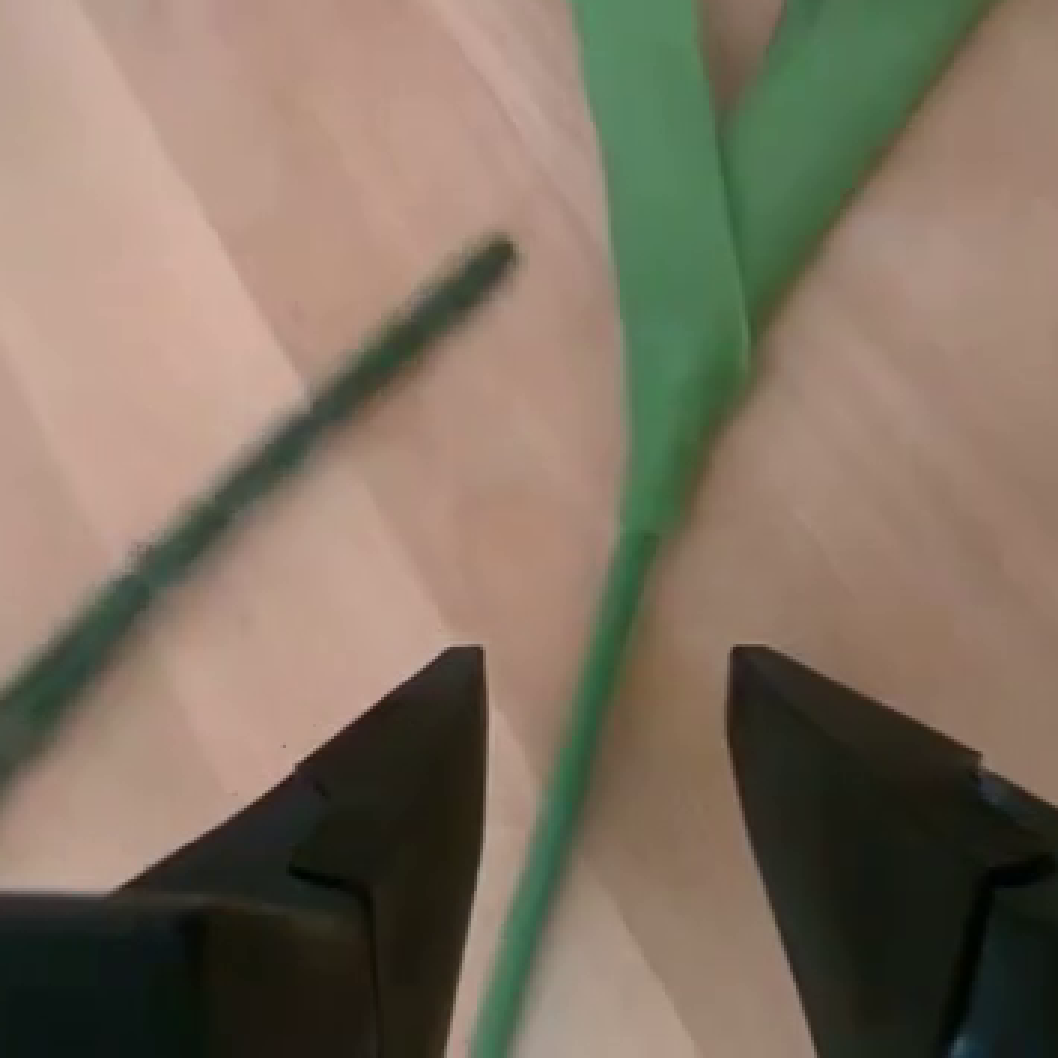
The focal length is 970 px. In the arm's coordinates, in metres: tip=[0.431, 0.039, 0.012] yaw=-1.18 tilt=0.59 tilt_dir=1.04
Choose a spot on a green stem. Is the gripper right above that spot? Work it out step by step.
Green stem: pixel (612, 630)
Spot straight below the gripper: (657, 692)
Error right in the picture ≈ -0.005 m
Error up in the picture ≈ 0.008 m
Picture right, in the arm's axes = (cos(yaw), sin(yaw)) = (cos(-1.18), sin(-1.18)) = (0.381, -0.925)
Picture up, in the arm's axes = (-sin(yaw), cos(yaw)) = (0.925, 0.381)
Move = error right × picture right + error up × picture up = -0.005 × (0.381, -0.925) + 0.008 × (0.925, 0.381) = (0.005, 0.008) m
Target = tip + move = (0.431, 0.039) + (0.005, 0.008) = (0.436, 0.047) m
Length of the move = √(0.005² + 0.008²) = 0.009 m
Lined up (within 0.02 m)? 0.009 < 0.02, so yes
